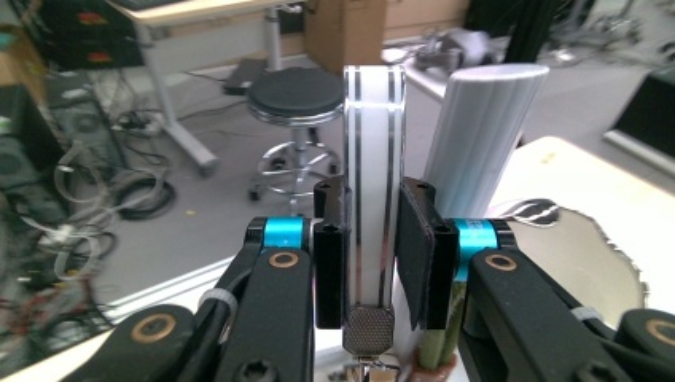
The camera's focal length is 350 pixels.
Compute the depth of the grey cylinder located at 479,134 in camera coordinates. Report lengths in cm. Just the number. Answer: 8.0
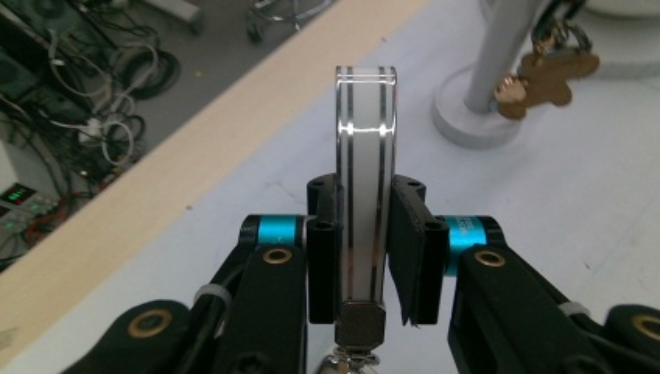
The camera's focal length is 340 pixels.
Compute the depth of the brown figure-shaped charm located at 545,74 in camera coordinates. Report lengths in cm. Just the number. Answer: 16.9
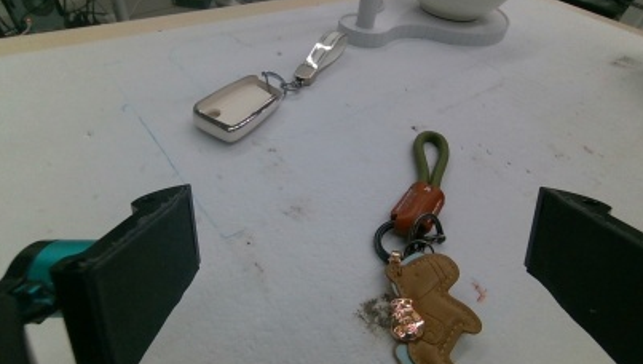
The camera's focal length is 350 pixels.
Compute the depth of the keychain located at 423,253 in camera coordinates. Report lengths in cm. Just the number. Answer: 17.6
